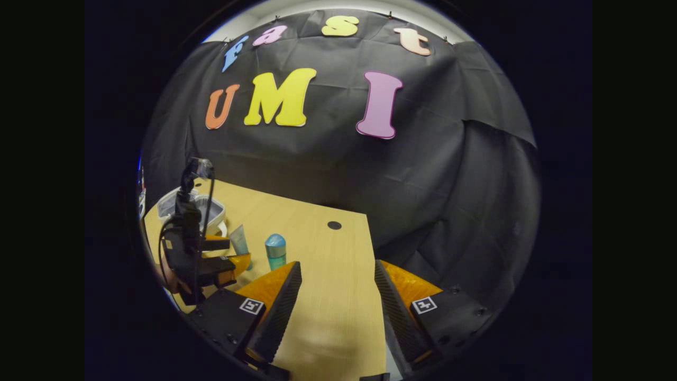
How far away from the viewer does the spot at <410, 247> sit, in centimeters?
92.5 cm
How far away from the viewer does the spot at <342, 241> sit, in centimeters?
60.7 cm
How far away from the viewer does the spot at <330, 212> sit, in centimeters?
79.3 cm
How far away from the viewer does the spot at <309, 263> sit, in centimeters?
48.0 cm
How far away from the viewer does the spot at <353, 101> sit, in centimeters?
60.2 cm
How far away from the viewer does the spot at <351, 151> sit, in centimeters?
70.6 cm
